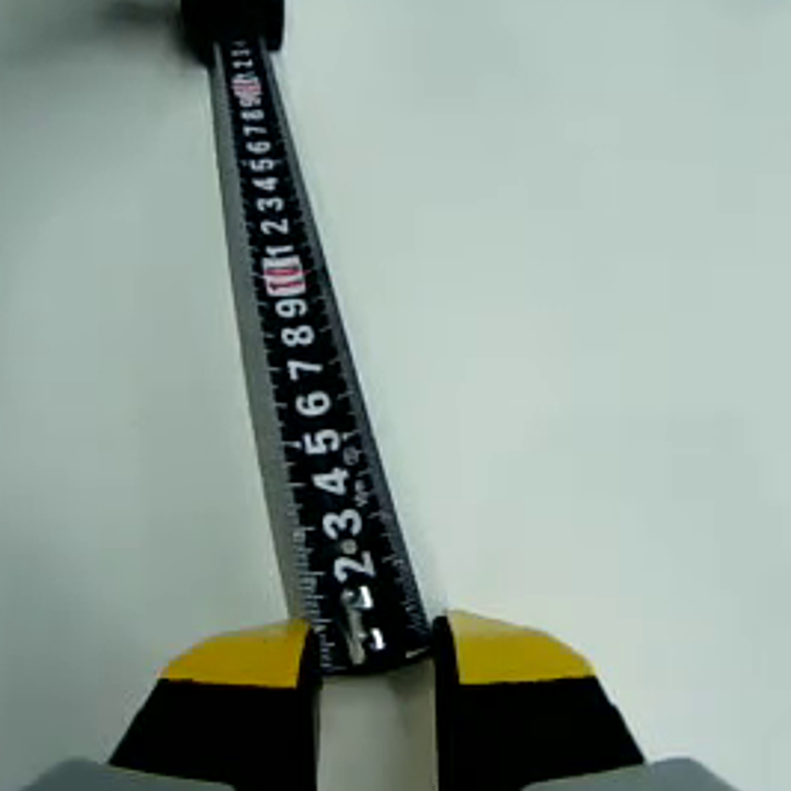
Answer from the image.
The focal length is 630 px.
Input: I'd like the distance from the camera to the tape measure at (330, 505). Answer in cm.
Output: Around 13.2 cm.
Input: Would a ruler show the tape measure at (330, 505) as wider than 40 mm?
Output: No.
